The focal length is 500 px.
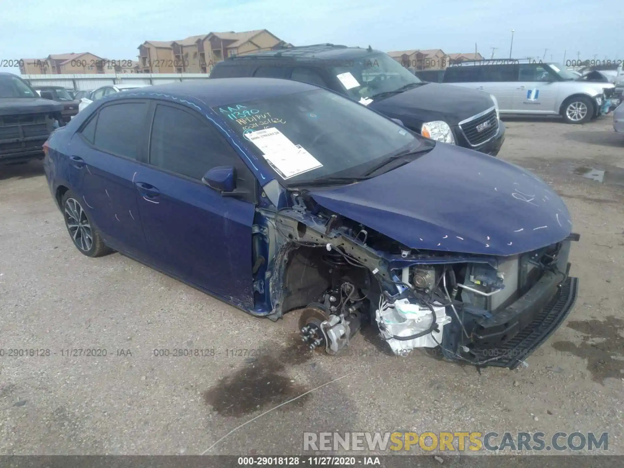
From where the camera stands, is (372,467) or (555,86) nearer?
(372,467)

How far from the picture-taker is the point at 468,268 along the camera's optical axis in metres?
2.72

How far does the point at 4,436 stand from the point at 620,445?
127 inches

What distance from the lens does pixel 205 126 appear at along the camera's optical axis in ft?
11.3

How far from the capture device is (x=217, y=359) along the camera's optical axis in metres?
3.35

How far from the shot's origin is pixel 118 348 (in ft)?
11.6

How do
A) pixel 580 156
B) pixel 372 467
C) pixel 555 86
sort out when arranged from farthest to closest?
pixel 555 86 > pixel 580 156 > pixel 372 467

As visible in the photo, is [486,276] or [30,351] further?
[30,351]

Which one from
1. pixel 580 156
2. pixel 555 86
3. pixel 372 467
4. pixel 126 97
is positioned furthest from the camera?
pixel 555 86

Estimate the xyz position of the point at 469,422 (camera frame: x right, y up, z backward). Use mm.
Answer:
(831, -998, -2658)

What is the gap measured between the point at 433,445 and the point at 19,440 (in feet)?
7.28

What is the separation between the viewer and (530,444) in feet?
8.23

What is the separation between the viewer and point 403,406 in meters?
2.81

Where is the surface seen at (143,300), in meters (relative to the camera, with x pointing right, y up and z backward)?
(-1.41, -0.55, -4.20)

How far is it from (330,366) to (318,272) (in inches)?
24.4

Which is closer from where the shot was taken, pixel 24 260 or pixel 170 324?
pixel 170 324

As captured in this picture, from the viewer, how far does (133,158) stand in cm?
394

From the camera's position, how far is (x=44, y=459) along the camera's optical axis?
261 centimetres

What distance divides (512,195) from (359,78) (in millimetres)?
4385

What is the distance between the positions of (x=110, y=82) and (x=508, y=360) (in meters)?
23.8

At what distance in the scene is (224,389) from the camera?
3.05m

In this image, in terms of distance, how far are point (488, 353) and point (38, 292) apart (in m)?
3.81

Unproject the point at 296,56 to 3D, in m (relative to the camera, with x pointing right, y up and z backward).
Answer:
(-0.22, 2.56, -7.25)
